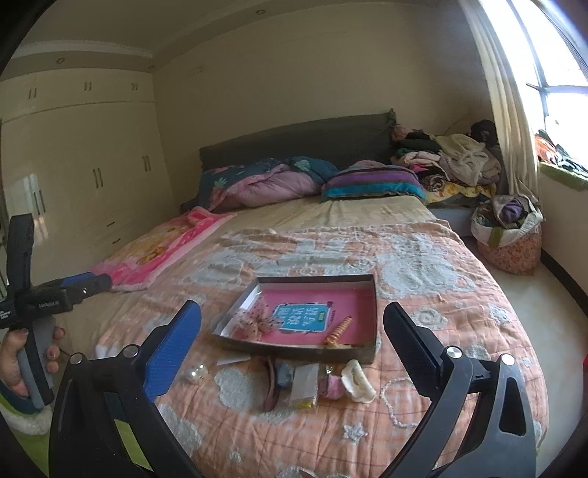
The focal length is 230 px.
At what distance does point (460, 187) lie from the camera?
132.4 centimetres

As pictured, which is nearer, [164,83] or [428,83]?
[428,83]

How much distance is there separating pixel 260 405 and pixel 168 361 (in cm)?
29.5

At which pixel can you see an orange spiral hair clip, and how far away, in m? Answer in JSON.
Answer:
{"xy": [340, 329], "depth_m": 0.383}

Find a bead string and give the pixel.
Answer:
[391, 401]

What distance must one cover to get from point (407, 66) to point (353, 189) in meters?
1.747

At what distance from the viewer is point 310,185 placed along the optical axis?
1487 millimetres

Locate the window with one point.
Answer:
(560, 58)

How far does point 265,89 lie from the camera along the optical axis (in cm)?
210.8

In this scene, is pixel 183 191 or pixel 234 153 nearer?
pixel 234 153

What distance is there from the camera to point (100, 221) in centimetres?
176.5

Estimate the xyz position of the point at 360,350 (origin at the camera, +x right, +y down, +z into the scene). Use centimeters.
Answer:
(10.6, 16.9, 30.9)

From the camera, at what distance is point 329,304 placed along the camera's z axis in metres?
0.484

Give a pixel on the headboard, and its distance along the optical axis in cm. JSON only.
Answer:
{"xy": [294, 140], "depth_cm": 210.7}

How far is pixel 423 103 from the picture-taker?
170.3cm

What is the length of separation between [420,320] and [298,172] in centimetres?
130.0

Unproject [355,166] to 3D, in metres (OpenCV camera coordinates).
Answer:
(0.447, -0.530, 1.508)

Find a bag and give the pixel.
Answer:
(509, 235)

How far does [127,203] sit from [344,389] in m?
2.824

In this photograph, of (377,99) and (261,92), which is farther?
(261,92)

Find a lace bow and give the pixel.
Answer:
(254, 325)

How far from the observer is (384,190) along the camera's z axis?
4.009 feet

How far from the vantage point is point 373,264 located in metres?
0.610
